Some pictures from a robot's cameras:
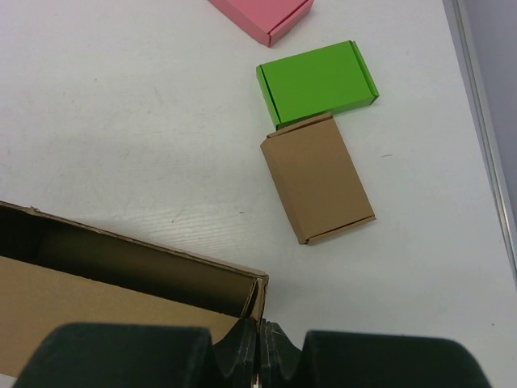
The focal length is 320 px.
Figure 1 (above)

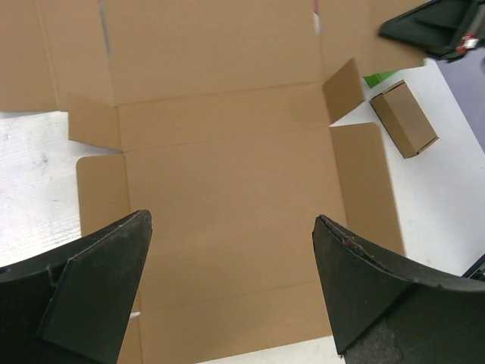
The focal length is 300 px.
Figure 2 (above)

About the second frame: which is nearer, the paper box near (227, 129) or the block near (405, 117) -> the paper box
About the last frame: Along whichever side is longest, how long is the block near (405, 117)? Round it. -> 0.13 m
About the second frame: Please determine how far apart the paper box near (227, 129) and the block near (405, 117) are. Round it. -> 0.38 m
